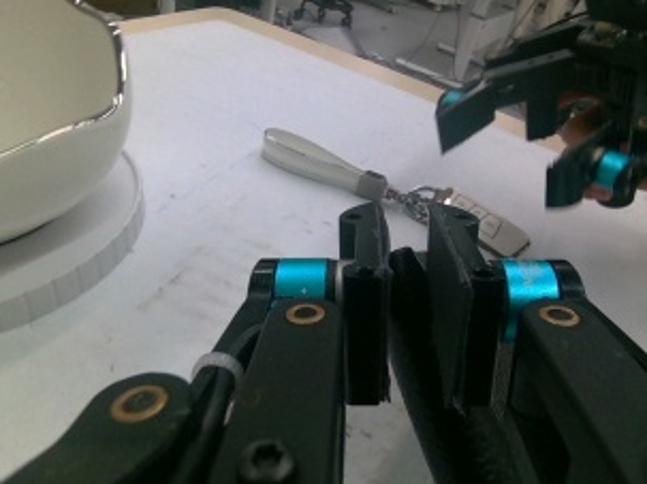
is the camera less than 40 cm away from the surface at (60, 378) Yes.
From the camera, how far is the surface at (84, 167)? Answer in centimeters. 18.0
How far away from the viewer does the surface at (534, 167) sit? Answer in centimeters. 40.4
Distance of the surface at (455, 60) from the lens? Answer in centimeters. 247.4
